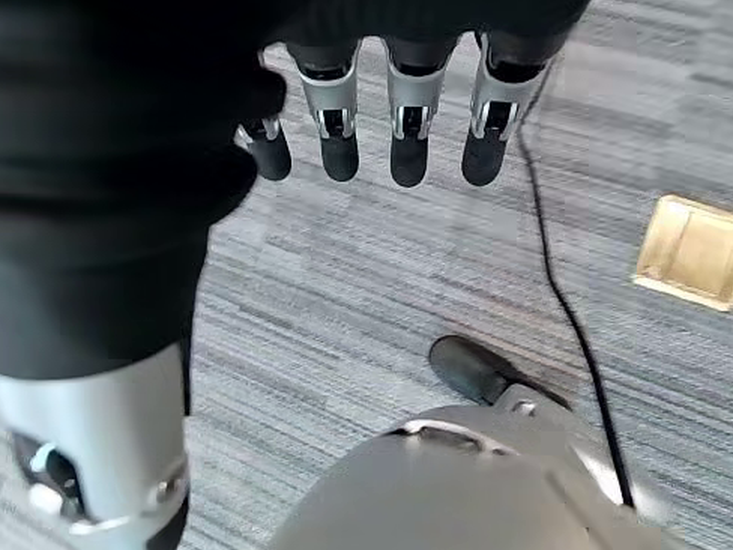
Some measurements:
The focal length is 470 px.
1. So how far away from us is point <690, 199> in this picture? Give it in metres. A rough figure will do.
The depth is 0.52 m.
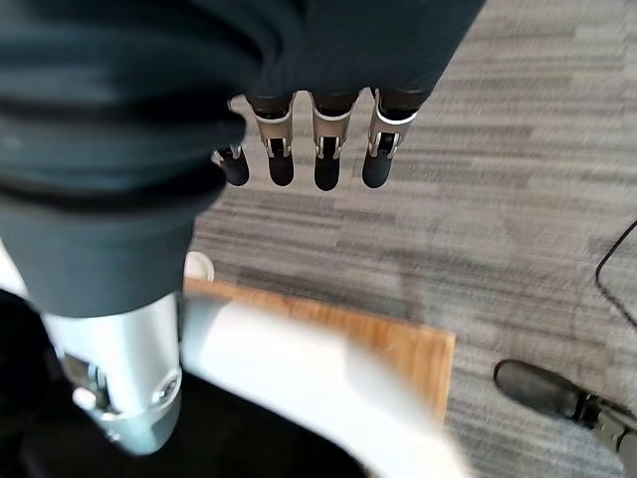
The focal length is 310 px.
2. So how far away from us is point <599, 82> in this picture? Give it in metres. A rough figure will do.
The depth is 0.54 m.
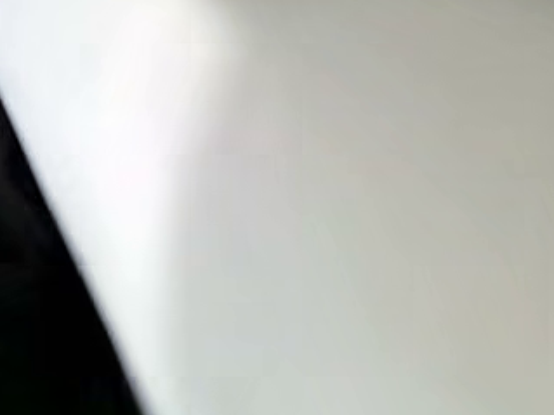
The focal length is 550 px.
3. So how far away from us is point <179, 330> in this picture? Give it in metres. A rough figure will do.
The depth is 0.06 m.
